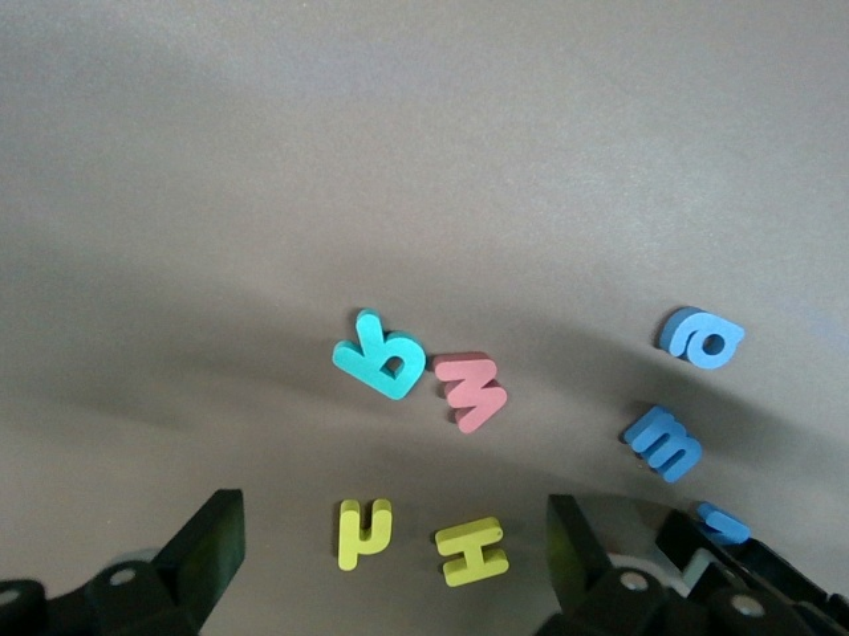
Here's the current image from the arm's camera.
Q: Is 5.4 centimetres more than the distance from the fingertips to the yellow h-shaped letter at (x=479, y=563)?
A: Nope
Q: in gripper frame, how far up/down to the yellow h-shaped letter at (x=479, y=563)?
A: 6.1 centimetres down
